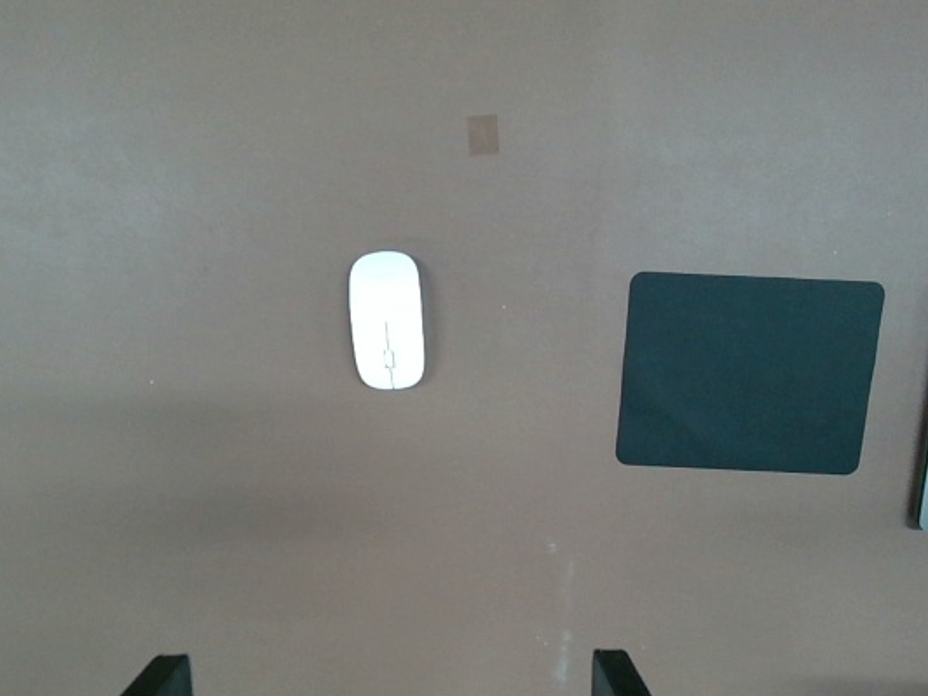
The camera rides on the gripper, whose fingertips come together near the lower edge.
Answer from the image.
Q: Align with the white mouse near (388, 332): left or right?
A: left
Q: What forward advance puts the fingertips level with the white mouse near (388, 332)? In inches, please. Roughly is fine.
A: 16
